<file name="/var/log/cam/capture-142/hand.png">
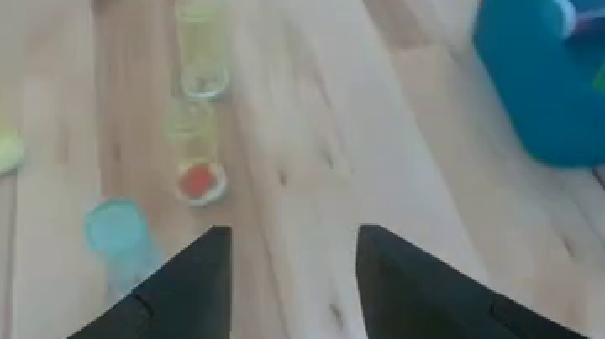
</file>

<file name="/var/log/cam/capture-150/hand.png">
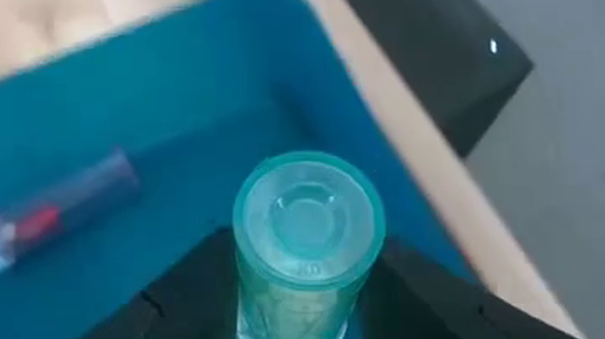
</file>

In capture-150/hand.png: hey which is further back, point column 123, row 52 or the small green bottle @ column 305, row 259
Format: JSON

{"answer": "point column 123, row 52"}

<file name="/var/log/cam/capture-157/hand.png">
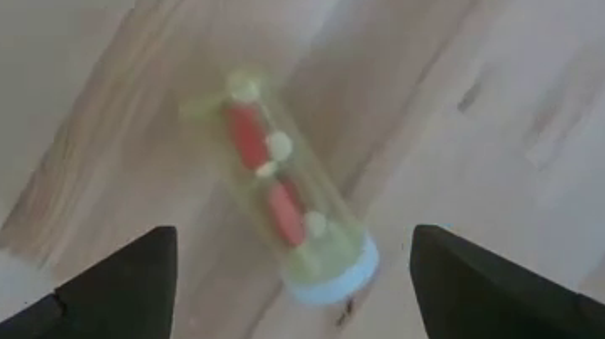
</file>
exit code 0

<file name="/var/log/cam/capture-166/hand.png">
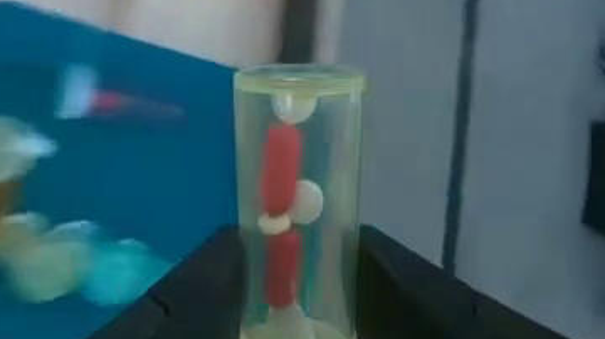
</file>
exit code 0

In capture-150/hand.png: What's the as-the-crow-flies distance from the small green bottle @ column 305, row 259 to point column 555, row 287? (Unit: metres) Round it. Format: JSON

{"answer_m": 1.08}

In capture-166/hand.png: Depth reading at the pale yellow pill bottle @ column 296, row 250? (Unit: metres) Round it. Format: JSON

{"answer_m": 0.09}

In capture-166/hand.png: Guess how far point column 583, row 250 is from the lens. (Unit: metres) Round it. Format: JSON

{"answer_m": 2.43}

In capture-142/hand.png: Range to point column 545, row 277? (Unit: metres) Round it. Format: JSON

{"answer_m": 0.27}

